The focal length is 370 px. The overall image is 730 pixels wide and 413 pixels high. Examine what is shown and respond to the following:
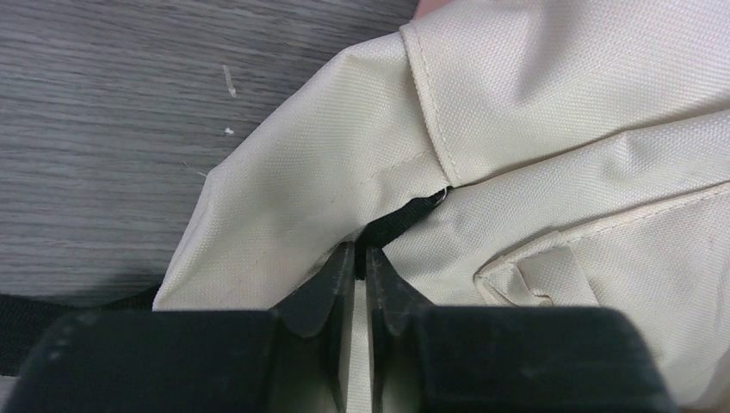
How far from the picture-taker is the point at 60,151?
0.415 feet

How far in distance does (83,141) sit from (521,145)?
149 millimetres

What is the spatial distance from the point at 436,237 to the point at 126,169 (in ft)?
0.379

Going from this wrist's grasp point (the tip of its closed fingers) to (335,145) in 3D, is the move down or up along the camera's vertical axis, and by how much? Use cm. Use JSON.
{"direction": "up", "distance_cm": 3.9}

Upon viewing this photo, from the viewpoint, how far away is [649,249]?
0.133 metres

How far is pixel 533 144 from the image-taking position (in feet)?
0.394

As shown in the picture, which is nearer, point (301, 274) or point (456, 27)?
point (456, 27)

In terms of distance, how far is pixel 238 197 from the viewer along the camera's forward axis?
0.121 m

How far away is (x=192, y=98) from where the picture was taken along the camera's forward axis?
13.2cm

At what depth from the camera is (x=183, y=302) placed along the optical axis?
13.6 cm

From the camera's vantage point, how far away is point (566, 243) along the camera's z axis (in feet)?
0.441

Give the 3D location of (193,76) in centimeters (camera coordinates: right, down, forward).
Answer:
(-6.0, -4.6, 13.0)

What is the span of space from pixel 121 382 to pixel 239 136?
120mm

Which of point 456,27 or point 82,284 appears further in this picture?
point 82,284

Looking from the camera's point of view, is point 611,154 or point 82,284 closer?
point 611,154

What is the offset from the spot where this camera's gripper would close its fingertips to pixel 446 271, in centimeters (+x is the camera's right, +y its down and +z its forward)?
(3.4, 0.6, -0.7)

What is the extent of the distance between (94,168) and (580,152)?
16.7 centimetres

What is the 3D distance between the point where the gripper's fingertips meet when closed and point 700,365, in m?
0.146

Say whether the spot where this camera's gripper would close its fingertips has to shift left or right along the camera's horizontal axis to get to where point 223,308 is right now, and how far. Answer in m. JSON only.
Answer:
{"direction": "left", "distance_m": 0.050}

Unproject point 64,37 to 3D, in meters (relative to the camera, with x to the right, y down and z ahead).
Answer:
(-0.096, -0.054, 0.117)

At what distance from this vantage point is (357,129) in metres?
0.122

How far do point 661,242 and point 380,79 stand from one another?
0.116 meters

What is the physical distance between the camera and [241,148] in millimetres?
117

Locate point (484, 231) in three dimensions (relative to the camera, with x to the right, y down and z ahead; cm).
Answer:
(4.3, 0.9, 13.5)
